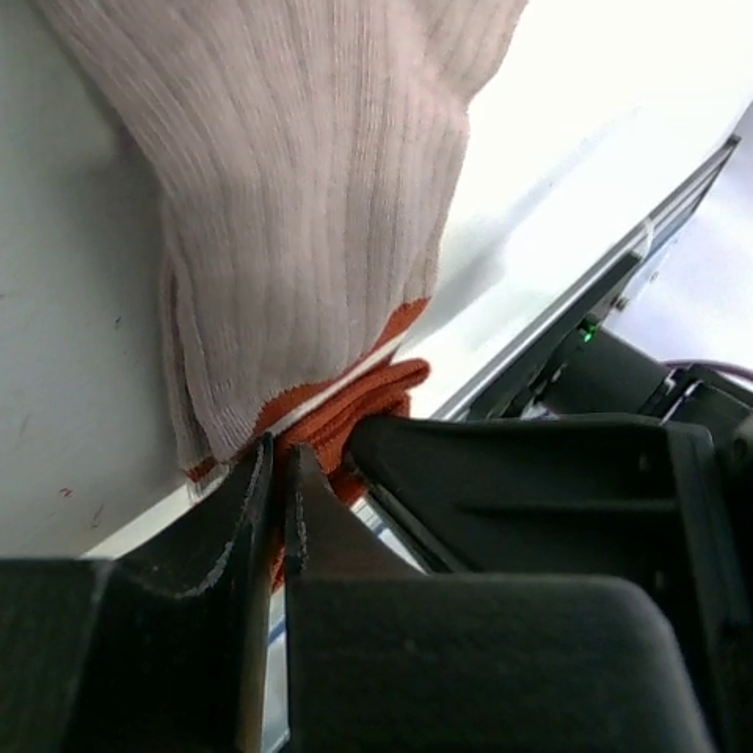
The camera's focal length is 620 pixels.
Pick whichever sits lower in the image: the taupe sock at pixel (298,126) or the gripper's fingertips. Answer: the gripper's fingertips
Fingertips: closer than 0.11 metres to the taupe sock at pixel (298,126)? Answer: yes
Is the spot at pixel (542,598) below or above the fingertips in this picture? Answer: below
